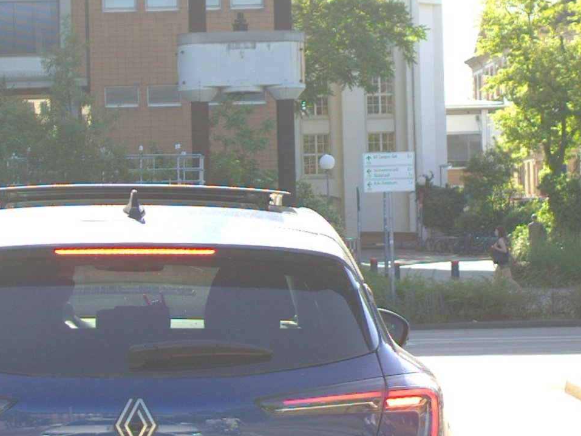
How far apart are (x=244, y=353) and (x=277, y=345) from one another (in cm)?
11

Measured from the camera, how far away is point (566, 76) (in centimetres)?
7577

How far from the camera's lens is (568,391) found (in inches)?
703

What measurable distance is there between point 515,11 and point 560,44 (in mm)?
4328

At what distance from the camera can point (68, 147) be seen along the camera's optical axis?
41226 mm

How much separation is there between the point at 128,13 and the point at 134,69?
2.12 m

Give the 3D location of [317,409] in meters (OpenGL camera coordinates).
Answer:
(0.06, -0.45, -4.94)

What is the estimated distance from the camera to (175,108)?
79486 mm

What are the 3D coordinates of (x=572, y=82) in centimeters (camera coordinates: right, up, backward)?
(1028, 489, -7648)

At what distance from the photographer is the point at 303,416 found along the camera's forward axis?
489 cm

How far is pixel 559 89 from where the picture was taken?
76.6 m

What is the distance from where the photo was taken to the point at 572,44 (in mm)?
79771

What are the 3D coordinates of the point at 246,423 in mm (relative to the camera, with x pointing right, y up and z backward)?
(-104, -482, -4909)

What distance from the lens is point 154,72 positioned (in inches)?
3126

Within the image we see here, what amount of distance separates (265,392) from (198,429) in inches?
9.0

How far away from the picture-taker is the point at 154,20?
7942 cm

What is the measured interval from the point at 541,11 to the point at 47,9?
61.6ft

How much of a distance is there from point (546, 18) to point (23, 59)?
19.9 m
